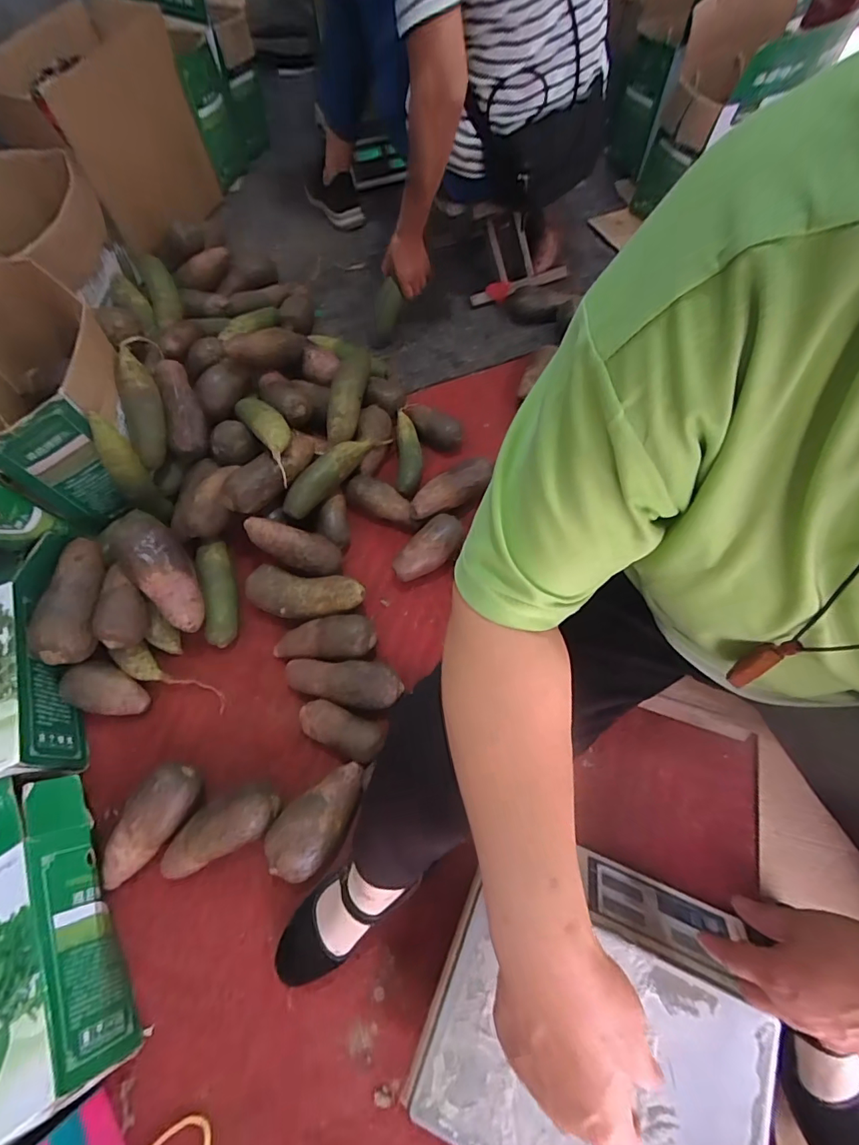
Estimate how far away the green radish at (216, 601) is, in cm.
79.2
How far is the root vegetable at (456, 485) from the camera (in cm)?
84.0
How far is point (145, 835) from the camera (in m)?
0.618
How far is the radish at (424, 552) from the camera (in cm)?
81.6
